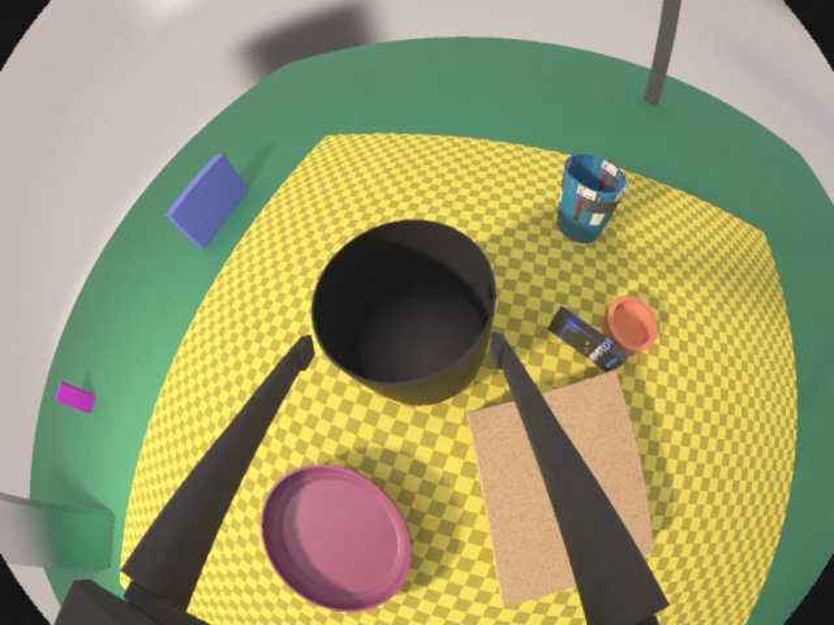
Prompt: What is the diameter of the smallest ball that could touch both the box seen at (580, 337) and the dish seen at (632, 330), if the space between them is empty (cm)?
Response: 1.2 cm

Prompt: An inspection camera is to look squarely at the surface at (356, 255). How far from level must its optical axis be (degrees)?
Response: 0 degrees

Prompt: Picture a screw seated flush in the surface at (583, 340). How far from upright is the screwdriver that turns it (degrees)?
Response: 89 degrees

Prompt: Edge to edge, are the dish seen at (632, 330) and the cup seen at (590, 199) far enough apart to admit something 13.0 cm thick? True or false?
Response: False

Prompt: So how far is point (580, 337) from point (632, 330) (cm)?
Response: 6.4 cm

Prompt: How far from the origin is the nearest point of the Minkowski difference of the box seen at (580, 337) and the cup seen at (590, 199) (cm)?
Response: 9.2 cm

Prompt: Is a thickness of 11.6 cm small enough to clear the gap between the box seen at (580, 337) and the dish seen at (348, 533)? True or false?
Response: True

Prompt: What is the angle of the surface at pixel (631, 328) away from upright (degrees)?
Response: 90 degrees

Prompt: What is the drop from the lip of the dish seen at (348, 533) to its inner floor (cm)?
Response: 1.6 cm

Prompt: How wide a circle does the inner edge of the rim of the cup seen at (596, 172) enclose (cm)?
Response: 5.4 cm

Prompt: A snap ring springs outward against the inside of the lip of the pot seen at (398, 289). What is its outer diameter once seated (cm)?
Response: 10.6 cm

